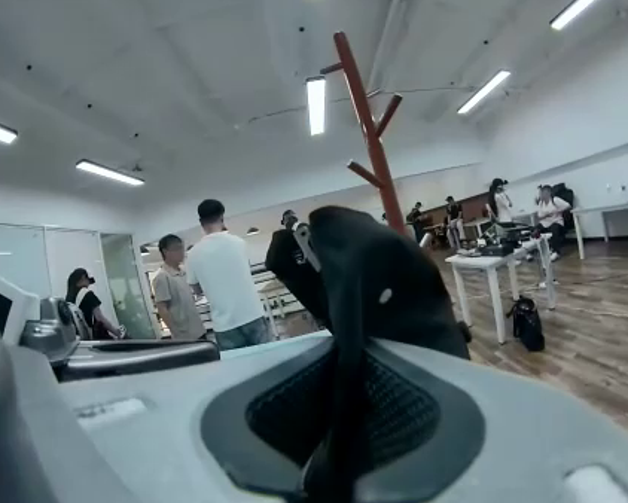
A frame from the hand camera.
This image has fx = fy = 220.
**Would the spot at pixel (151, 134) be farther from the viewpoint than the spot at pixel (380, 174)?
A. No B. Yes**
B

**The spot at pixel (484, 283) — depth?
A. 3.86 m B. 2.70 m C. 1.89 m**
B

**Which is closer to the camera if you compare the spot at pixel (503, 170) and the spot at pixel (261, 48)?
A. the spot at pixel (503, 170) B. the spot at pixel (261, 48)**
B

**Estimate the camera's range to the spot at pixel (353, 91).
A. 0.39 m B. 1.82 m C. 0.85 m**
A

**If you stretched a string from the spot at pixel (151, 134) straight to the spot at pixel (353, 91), how long would it be?
A. 0.77 m B. 2.41 m C. 4.26 m D. 1.36 m**
C

